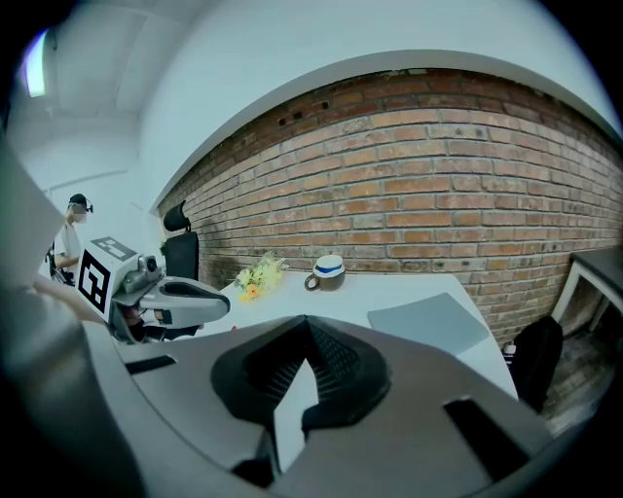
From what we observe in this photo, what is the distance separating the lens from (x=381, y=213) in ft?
1.627

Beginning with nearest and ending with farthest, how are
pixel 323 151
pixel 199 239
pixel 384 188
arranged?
1. pixel 384 188
2. pixel 323 151
3. pixel 199 239

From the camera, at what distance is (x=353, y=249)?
1.905 ft

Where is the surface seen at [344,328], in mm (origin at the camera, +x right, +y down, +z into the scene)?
(23, 56, 89)

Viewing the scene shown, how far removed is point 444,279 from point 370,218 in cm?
32.0

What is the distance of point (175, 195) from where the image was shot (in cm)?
115.7

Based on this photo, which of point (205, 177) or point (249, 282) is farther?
point (205, 177)

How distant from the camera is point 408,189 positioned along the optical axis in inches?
16.88

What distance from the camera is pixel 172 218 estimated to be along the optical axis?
762 millimetres

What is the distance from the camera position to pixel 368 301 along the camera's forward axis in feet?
1.165

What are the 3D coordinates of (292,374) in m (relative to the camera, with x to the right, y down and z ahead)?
(-0.012, 0.091, 0.083)

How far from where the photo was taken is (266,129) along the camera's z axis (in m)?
0.567

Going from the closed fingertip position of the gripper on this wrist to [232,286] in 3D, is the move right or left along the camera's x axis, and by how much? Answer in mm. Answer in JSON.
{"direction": "left", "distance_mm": 305}

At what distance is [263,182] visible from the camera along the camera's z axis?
2.177ft

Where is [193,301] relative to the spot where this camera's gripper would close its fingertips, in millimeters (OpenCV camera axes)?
(-123, 10, 29)

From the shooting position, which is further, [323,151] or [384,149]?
[323,151]

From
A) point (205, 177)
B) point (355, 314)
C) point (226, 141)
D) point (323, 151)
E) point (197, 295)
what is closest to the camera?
point (197, 295)

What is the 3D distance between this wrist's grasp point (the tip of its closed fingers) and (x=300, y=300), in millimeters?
327

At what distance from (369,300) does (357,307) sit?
1.67 inches

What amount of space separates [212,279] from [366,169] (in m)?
1.485

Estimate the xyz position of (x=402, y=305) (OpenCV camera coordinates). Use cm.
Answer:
(22.5, 14.8, 30.6)

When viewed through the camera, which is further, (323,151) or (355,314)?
(323,151)

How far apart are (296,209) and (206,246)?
941 mm

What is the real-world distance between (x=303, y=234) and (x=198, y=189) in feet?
3.091

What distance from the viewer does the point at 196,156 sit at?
0.686 m

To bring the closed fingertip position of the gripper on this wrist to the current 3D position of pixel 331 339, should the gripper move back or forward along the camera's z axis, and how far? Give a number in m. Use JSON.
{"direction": "back", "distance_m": 0.028}

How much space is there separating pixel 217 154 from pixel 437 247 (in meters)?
1.213
